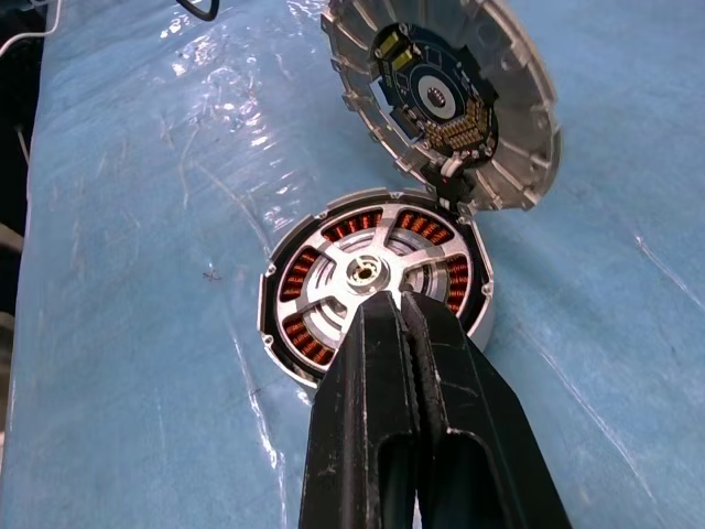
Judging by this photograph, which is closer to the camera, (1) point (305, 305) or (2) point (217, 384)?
(1) point (305, 305)

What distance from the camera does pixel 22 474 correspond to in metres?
0.198

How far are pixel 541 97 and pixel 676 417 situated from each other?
114 mm

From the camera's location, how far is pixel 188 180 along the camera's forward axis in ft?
0.976

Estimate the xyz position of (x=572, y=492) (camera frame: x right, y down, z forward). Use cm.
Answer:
(7.1, 7.1, 13.7)

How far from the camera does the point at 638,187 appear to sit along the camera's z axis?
19.5cm

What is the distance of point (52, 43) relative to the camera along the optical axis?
0.587 meters

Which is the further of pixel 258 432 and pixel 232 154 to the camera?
pixel 232 154

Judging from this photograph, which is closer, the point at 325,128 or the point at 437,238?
the point at 437,238

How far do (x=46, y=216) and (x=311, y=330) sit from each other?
279 mm

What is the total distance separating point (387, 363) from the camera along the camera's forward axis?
0.070 m

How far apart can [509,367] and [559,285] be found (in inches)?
1.65

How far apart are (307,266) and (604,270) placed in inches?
4.74

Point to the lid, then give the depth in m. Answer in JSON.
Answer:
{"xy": [446, 99], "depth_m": 0.140}

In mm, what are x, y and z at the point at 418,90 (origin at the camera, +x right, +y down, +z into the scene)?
(24, -60, 148)

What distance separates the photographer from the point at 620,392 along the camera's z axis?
0.489ft

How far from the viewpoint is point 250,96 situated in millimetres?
342

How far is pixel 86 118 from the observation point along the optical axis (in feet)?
1.354

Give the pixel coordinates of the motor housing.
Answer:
[375,289]
